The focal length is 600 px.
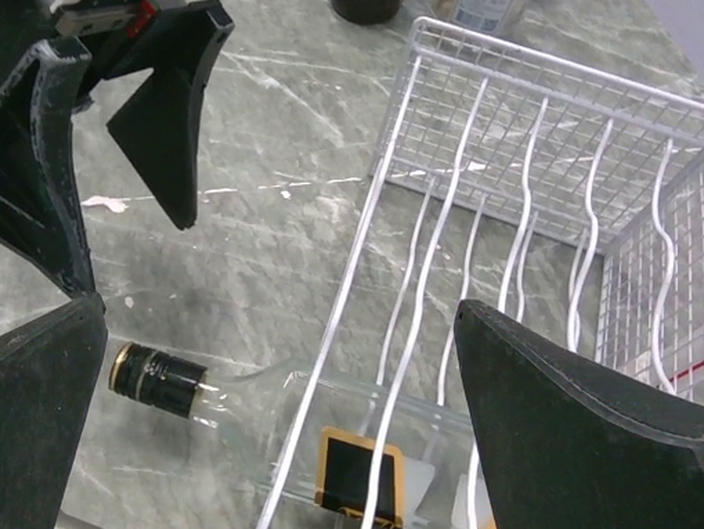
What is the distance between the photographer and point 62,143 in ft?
0.758

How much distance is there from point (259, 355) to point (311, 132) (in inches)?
7.88

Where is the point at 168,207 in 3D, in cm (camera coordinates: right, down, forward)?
(-11.0, -3.4, 34.8)

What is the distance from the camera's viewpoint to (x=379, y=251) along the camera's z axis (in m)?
0.450

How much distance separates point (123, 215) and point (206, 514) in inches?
8.39

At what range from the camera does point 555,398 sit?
0.303ft

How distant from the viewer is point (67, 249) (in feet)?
0.841

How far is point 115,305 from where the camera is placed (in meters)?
0.388

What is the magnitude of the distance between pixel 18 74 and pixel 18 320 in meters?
0.217

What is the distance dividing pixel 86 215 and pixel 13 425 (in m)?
0.349

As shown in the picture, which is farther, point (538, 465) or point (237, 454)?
point (237, 454)

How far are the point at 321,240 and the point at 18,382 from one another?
0.346 meters

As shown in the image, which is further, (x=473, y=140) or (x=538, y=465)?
(x=473, y=140)

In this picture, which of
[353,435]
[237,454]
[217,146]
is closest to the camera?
[353,435]

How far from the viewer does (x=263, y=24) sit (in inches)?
21.69

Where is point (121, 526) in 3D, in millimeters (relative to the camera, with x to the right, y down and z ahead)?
(-128, 145, 326)

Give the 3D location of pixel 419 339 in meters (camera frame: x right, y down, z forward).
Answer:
(0.045, 0.051, 0.421)

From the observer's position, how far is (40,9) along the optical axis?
0.244m

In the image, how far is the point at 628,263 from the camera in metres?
0.462

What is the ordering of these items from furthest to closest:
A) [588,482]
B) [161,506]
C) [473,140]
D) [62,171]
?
[473,140], [161,506], [62,171], [588,482]

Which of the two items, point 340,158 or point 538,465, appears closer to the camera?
point 538,465

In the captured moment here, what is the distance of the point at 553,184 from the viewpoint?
51.6 centimetres

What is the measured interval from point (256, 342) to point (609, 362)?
9.55 inches
